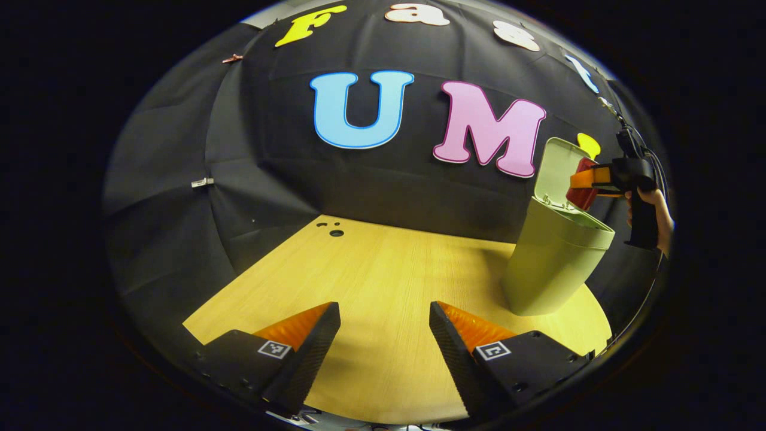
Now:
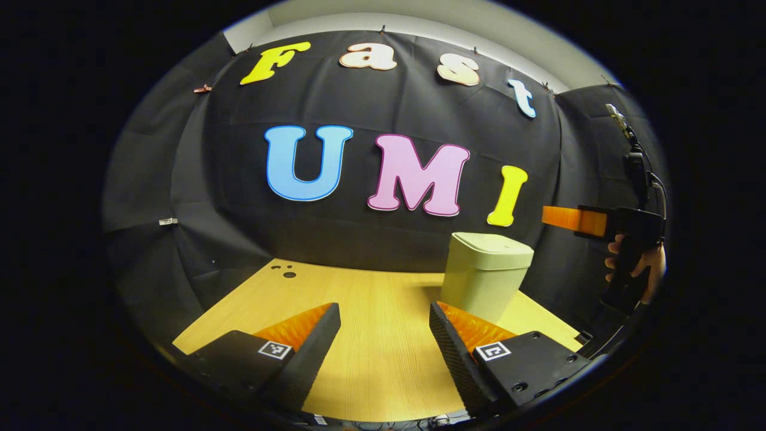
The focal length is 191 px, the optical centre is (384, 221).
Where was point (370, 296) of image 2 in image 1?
[427, 263]
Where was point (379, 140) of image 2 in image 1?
[446, 86]
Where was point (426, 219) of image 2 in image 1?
[498, 178]
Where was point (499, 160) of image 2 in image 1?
[575, 126]
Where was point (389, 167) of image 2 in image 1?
[458, 115]
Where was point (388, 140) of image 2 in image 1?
[456, 87]
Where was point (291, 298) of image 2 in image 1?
[334, 262]
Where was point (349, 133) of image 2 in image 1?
[410, 77]
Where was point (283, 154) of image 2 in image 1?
[333, 101]
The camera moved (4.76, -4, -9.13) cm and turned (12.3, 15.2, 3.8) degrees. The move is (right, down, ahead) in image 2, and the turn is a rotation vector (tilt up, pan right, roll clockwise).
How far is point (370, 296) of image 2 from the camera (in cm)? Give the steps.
Same point in image 1: (427, 263)
Lens distortion: too large to triangulate
Depth ≈ 61.7 cm
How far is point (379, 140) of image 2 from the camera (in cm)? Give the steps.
Same point in image 1: (446, 86)
Lens distortion: too large to triangulate
Depth ≈ 63.5 cm
